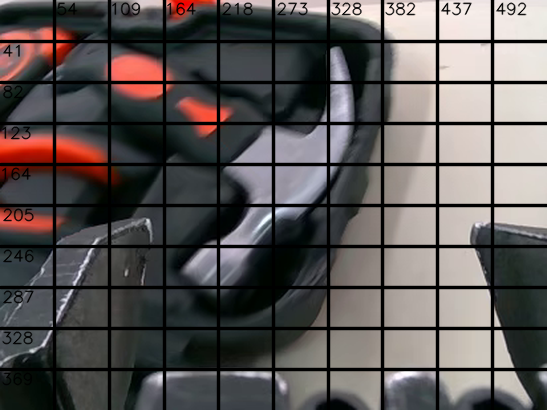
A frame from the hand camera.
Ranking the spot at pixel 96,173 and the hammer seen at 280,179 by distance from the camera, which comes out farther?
the spot at pixel 96,173
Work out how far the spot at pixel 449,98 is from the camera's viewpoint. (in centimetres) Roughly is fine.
21 cm
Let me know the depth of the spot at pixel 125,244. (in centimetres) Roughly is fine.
9 cm
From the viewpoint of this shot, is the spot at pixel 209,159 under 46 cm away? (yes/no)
yes
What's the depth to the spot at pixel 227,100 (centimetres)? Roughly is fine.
21 cm
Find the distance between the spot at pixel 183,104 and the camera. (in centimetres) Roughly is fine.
21 cm
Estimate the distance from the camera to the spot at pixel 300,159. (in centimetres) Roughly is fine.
18 cm
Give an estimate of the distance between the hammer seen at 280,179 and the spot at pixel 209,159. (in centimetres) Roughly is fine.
3 cm
